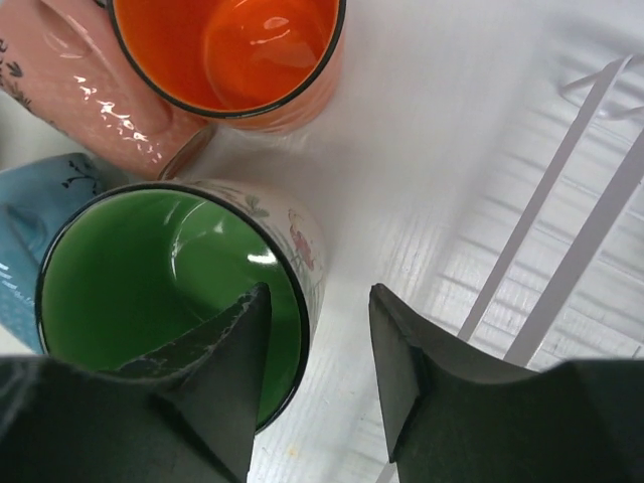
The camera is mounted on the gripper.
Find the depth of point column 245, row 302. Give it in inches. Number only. 4.7
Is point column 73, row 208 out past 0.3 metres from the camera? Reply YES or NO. NO
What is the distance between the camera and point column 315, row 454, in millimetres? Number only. 266
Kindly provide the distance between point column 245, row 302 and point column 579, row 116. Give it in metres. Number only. 0.206
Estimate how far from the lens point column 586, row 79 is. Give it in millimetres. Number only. 208
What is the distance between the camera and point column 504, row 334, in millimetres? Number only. 242
